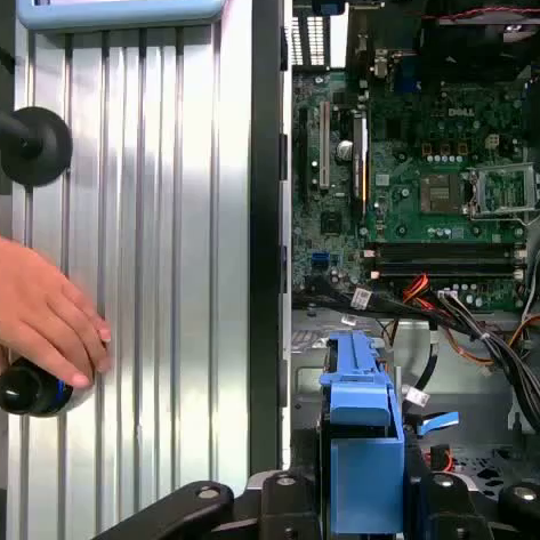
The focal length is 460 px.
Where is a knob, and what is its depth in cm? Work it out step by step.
Location: (26, 388)
Endpoints: (0, 376), (60, 411)
Size in the image = √((60 - 0)² + (411 - 376)²) = 69 px
Physical size ≈ 6.3 cm
Depth = focal length · physical size / size in the image = 460 · 6.3 / 69 = 42.0 cm
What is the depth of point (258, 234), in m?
0.30
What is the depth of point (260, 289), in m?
0.30
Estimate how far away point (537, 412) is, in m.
0.35
